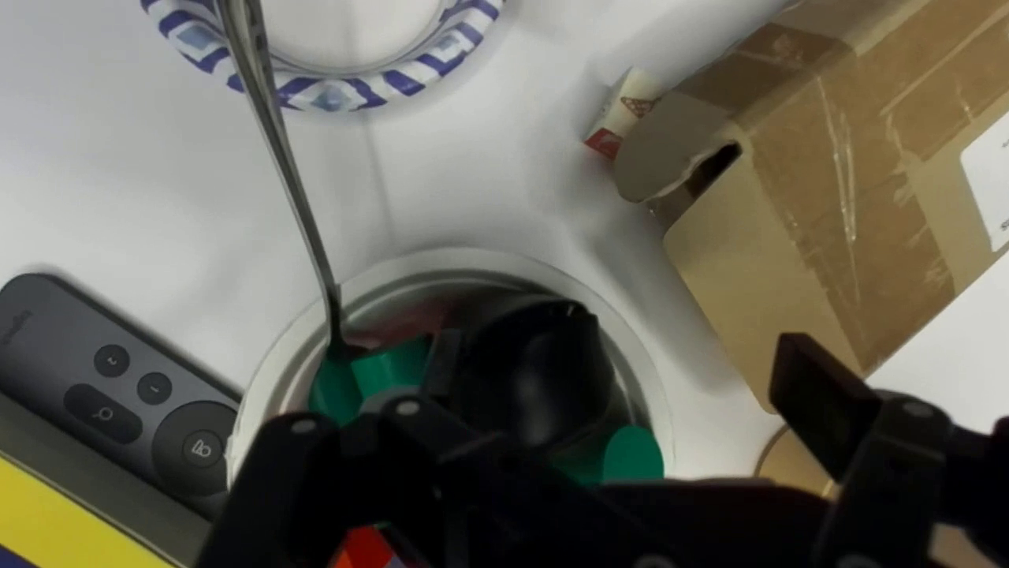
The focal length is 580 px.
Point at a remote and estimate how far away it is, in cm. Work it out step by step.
Position in the image: (102, 379)
Endpoints: (83, 441), (148, 336)
Size in the image = sqrt((148 - 83)^2 + (441 - 336)^2) = 123 px
Actual size ≈ 4.8 cm
Distance from the camera = focal length * actual size / size in the image = 580 * 4.8 / 123 = 22.6 cm
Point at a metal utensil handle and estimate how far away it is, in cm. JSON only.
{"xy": [288, 166], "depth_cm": 17.9}
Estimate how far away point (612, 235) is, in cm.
27.4
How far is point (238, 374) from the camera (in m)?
0.251
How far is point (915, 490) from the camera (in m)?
0.086
